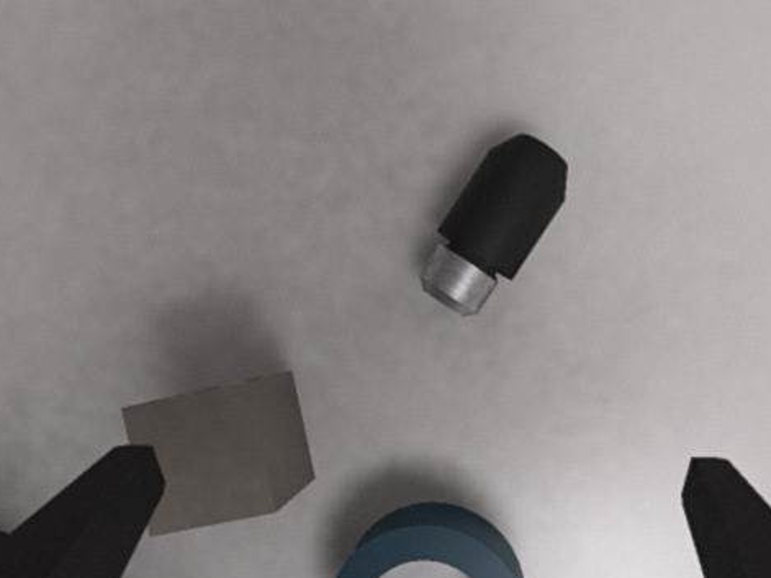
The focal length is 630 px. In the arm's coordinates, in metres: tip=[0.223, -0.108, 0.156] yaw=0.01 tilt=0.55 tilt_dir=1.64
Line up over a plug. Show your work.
Plug: pixel (495, 221)
Going straight down, the gripper lands at: (454, 405)
Gap right in the image ≈ 0.010 m
Gap up in the image ≈ 0.045 m
Image right, in the arm's axes = (cos(yaw), sin(yaw)) = (cos(0.01), sin(0.01)) = (1.000, 0.010)
Image up, in the arm's axes = (-sin(yaw), cos(yaw)) = (-0.010, 1.000)
Move = gap right · image right + gap up · image up = 0.010 · (1.000, 0.010) + 0.045 · (-0.010, 1.000) = (0.010, 0.045) m
Goal = tip + move = (0.223, -0.108) + (0.010, 0.045) = (0.233, -0.063) m
Length of the move = √(0.010² + 0.045²) = 0.046 m
Already lined up (within 0.02 m)? 0.046 ≥ 0.02, so no
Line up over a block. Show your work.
Block: pixel (225, 451)
Going straight down, the gripper lands at: (454, 405)
Gap right in the image ≈ -0.049 m
Gap up in the image ≈ -0.008 m
Image right, in the arm's axes = (cos(yaw), sin(yaw)) = (cos(0.01), sin(0.01)) = (1.000, 0.010)
Image up, in the arm's axes = (-sin(yaw), cos(yaw)) = (-0.010, 1.000)
Move = gap right · image right + gap up · image up = -0.049 · (1.000, 0.010) + (-0.008) · (-0.010, 1.000) = (-0.049, -0.008) m
Goal = tip + move = (0.223, -0.108) + (-0.049, -0.008) = (0.174, -0.116) m
Length of the move = √((-0.049)² + (-0.008)²) = 0.050 m
Already lined up (within 0.02 m)? 0.050 ≥ 0.02, so no
